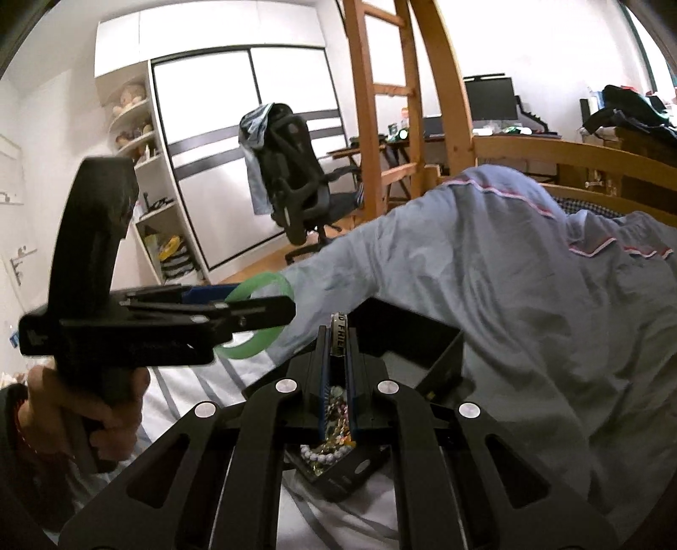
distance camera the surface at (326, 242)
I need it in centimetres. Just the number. 175.7
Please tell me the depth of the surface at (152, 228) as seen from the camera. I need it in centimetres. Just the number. 175.9
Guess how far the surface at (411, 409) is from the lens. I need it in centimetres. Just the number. 6.5
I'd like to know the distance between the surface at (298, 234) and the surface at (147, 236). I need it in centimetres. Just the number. 137.0
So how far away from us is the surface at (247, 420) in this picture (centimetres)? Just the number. 6.1
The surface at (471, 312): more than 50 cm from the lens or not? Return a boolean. False
